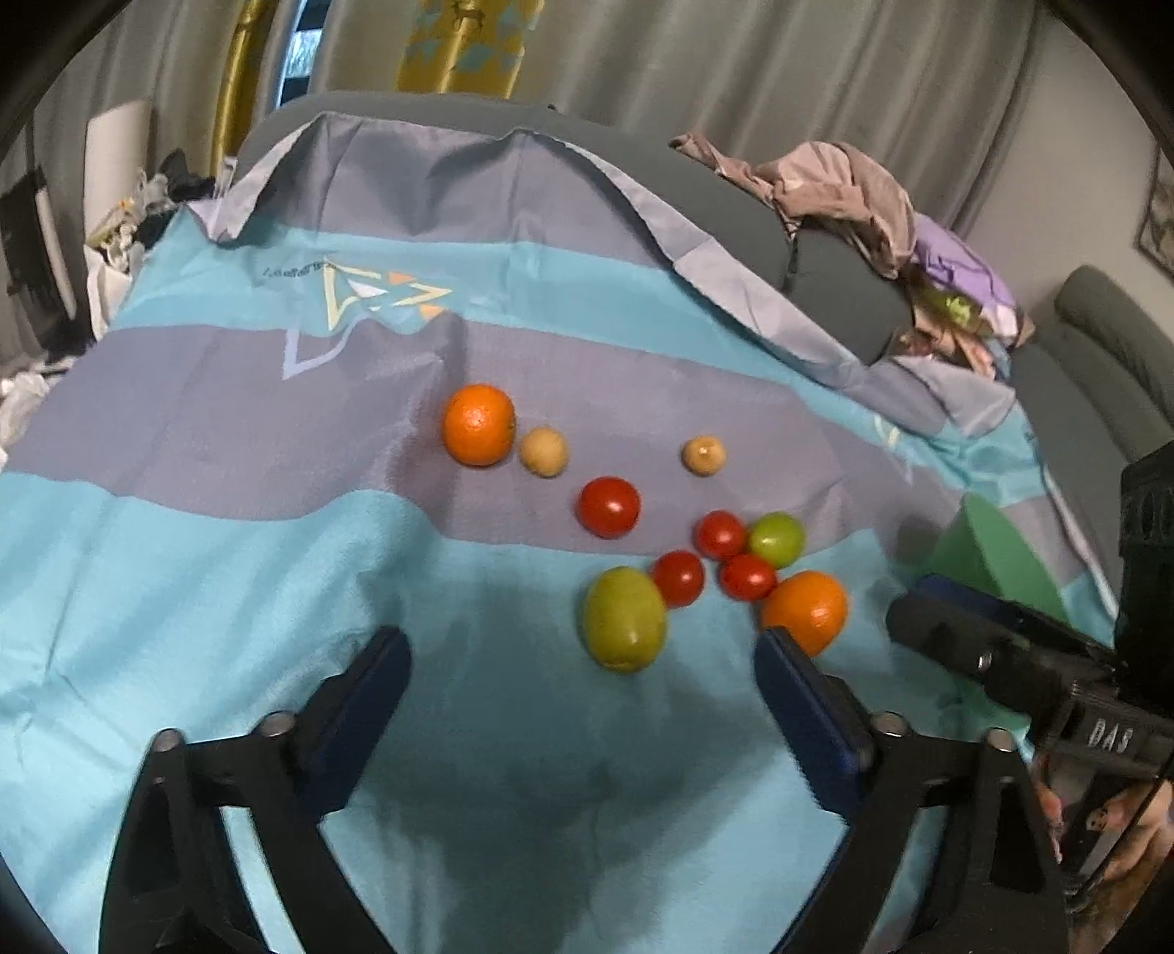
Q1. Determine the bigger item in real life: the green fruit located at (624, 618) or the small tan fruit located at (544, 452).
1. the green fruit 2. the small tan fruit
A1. 1

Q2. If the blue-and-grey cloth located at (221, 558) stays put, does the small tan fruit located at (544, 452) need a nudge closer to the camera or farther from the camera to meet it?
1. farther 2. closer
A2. 2

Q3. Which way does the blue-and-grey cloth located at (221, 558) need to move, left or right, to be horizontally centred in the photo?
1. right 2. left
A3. 1

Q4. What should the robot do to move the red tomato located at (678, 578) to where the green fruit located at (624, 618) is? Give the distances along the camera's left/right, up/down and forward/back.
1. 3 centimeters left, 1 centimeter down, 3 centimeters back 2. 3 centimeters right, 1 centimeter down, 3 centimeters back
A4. 1

